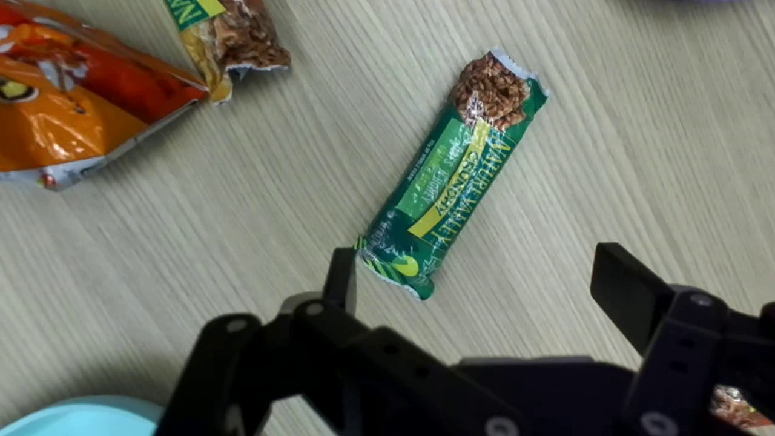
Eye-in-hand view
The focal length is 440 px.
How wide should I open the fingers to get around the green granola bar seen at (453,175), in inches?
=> 1.6
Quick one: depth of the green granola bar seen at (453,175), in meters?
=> 0.219
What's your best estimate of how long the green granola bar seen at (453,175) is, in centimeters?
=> 12.5
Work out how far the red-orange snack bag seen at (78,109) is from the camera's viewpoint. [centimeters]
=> 18.5
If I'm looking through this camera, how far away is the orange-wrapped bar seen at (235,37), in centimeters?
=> 20.6
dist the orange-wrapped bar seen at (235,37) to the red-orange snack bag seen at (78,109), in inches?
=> 2.9
